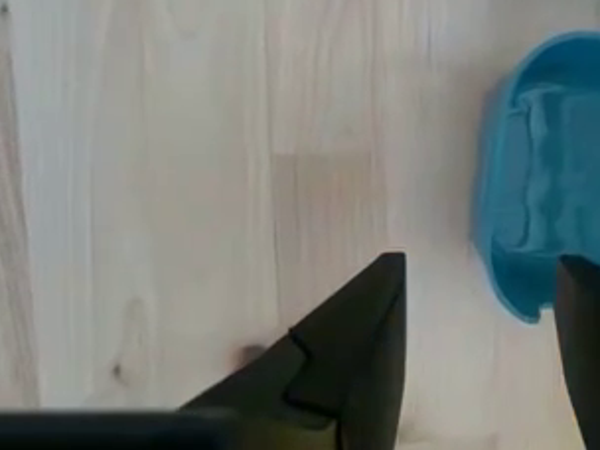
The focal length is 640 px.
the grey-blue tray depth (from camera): 265 mm
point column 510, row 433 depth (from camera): 288 mm
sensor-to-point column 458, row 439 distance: 288 mm
